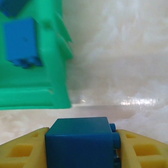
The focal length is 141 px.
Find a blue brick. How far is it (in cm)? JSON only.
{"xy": [79, 139], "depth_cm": 7.6}
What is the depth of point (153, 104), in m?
0.15
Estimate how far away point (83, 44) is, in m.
0.16
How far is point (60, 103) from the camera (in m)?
0.12
